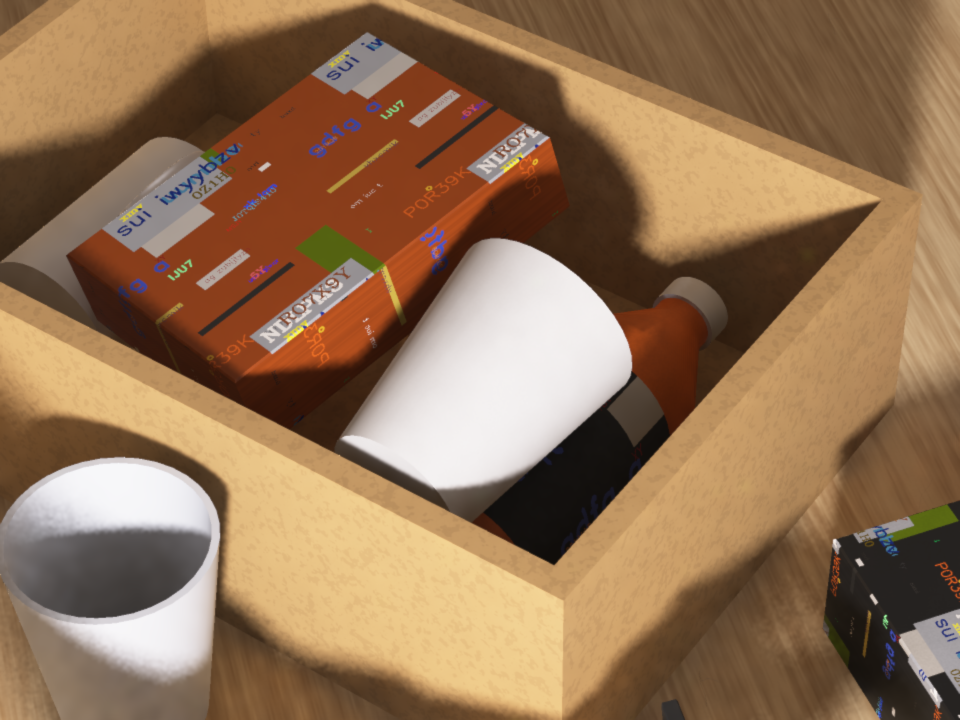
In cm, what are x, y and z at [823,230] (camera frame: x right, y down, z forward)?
(14.2, -5.4, 109.4)

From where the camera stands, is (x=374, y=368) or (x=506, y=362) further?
(x=374, y=368)

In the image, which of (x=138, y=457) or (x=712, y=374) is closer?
(x=138, y=457)

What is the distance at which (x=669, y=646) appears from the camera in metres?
1.028

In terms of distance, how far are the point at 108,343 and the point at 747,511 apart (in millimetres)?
257

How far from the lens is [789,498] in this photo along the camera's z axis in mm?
1079

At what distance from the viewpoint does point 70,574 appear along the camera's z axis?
40.02 inches

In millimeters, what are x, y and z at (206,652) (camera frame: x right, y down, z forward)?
(-103, 110, 995)

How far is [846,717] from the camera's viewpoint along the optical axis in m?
1.027

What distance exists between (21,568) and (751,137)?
34.7 centimetres

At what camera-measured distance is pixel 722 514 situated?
1018 mm

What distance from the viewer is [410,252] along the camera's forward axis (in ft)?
3.413

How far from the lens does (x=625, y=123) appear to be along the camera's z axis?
3.696 feet

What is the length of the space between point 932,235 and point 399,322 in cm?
30.1

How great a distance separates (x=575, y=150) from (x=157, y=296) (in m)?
0.209

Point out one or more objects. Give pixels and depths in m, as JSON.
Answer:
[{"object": "box", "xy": [318, 230], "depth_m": 1.057}]

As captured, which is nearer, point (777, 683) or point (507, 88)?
point (777, 683)

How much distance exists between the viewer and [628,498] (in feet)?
3.111
